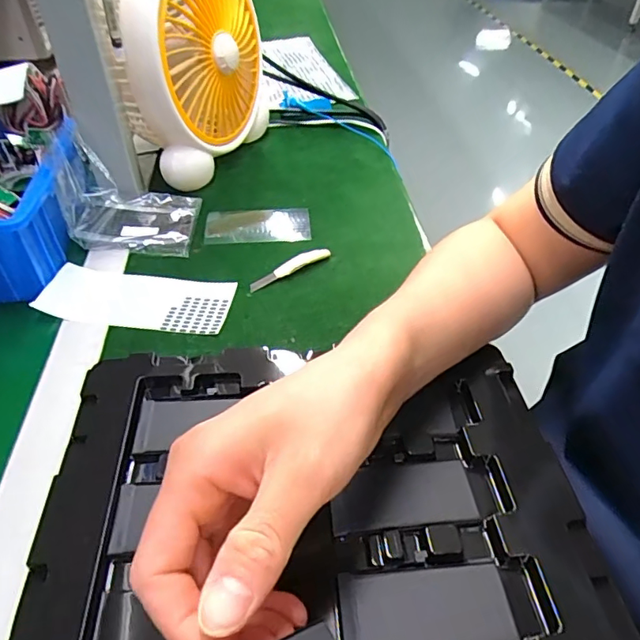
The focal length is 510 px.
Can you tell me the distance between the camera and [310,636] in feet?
0.556

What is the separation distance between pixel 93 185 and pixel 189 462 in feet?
1.315

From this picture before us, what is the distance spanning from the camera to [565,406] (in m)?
0.343

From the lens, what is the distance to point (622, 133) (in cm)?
27.0

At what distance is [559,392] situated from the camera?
1.204 ft

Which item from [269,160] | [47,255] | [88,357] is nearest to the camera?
[88,357]

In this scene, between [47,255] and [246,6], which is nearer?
[47,255]

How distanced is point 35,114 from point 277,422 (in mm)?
465

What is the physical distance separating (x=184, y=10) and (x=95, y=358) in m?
0.348

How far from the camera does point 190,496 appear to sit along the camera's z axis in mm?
177

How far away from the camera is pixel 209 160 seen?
575 mm

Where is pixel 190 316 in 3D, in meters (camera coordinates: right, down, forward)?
(-0.110, -0.003, 0.432)

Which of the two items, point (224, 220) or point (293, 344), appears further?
point (224, 220)

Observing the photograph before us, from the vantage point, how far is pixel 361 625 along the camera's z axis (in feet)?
0.748

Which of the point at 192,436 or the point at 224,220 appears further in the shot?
the point at 224,220

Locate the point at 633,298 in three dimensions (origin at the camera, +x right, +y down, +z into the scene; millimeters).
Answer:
(166, -12, 268)

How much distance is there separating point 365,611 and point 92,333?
1.008ft

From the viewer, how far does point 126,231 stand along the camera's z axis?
19.62 inches

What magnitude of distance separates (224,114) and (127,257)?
0.266 m

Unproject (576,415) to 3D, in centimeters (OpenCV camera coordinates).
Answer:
(16.3, 6.1, 32.2)

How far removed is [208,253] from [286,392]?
0.317 metres

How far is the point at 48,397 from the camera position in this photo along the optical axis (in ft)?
1.236

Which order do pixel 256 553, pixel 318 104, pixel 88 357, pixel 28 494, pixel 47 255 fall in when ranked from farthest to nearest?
pixel 318 104 > pixel 47 255 > pixel 88 357 > pixel 28 494 > pixel 256 553
